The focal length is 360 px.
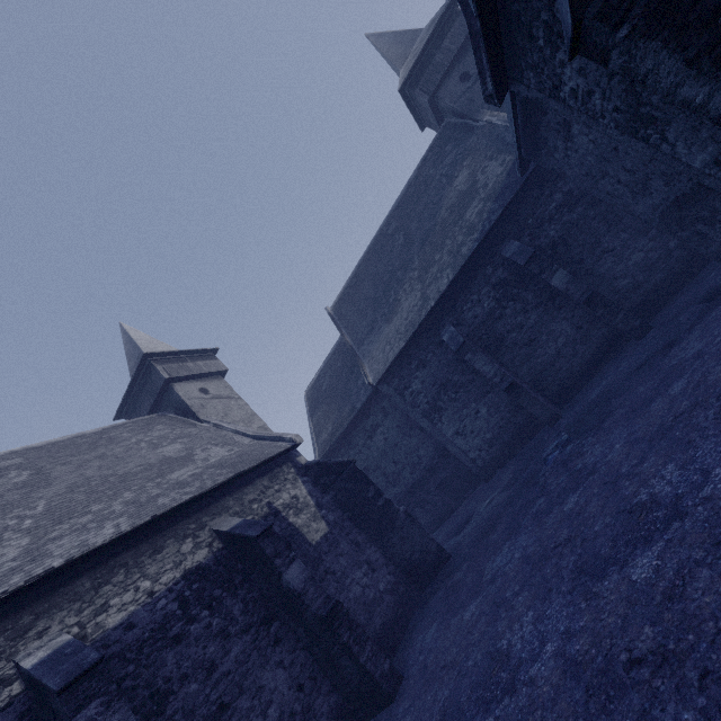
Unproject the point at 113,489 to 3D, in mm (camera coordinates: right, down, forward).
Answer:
(-7299, 3807, 10641)

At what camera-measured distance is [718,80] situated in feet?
11.6

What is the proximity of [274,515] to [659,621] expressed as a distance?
10.0 meters

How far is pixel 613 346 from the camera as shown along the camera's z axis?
13906 millimetres

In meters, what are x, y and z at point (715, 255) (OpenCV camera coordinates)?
(11.03, -3.27, 11.19)

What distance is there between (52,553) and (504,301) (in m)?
16.3

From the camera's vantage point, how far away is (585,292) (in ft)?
43.3

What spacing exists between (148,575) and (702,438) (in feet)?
37.0

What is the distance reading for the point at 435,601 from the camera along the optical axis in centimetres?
1065

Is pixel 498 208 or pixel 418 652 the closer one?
pixel 418 652

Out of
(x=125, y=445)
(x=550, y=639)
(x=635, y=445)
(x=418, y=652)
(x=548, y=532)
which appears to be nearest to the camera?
(x=550, y=639)

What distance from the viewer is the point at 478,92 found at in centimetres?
1716

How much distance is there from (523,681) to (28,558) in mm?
9556

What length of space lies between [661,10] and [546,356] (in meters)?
12.7

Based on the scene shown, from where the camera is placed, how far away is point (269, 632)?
29.0 ft

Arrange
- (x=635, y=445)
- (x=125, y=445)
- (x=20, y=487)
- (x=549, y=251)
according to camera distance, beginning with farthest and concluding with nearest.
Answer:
(x=549, y=251)
(x=125, y=445)
(x=20, y=487)
(x=635, y=445)

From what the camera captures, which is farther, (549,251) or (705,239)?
(549,251)

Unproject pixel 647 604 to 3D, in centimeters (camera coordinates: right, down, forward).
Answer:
(334, 284, 420)

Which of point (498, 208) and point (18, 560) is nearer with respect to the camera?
point (18, 560)

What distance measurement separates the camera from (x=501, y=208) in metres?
14.7

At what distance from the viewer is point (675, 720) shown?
10.1 feet

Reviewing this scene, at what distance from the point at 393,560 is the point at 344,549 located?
6.49 feet

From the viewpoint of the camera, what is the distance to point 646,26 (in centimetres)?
371
